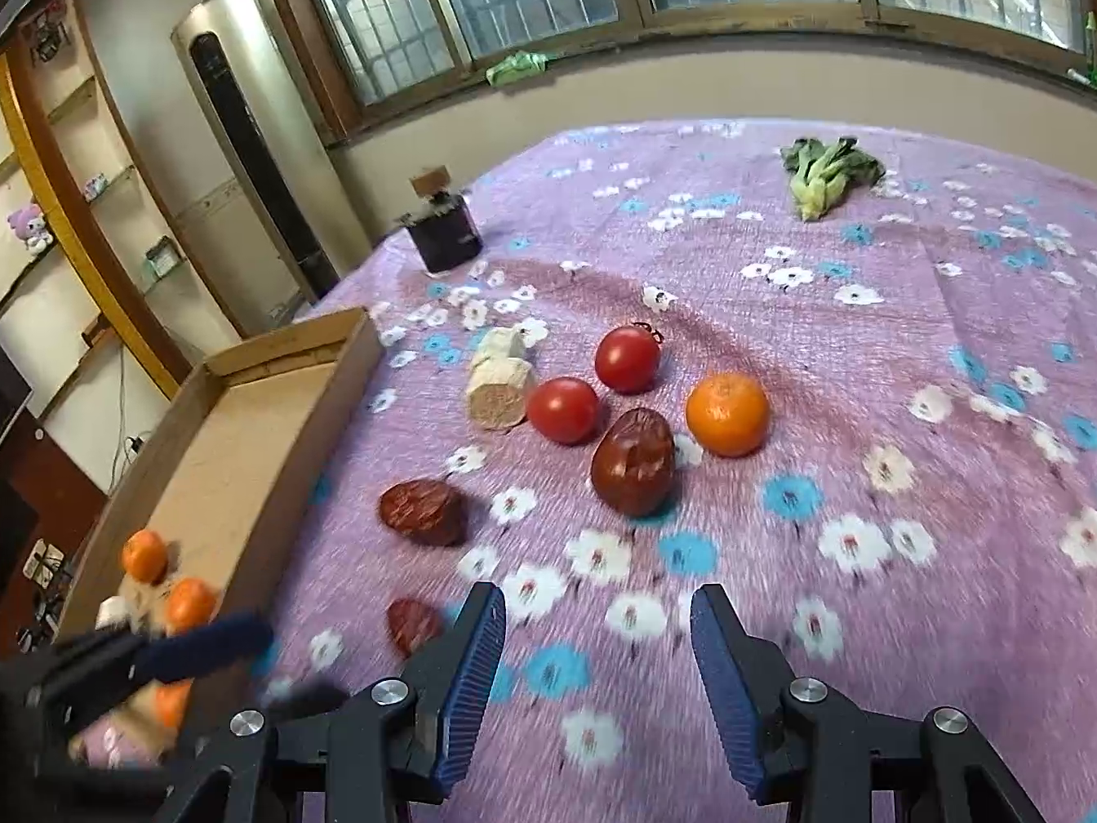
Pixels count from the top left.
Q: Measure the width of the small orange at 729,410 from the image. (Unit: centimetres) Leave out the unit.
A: 3.3
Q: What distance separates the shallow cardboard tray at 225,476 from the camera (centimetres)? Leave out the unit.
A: 28.4
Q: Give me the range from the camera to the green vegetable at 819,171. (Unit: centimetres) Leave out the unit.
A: 32.2
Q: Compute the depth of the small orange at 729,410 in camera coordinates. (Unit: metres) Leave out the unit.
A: 0.186
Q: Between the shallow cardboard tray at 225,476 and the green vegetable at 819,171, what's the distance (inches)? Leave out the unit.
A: 19.7
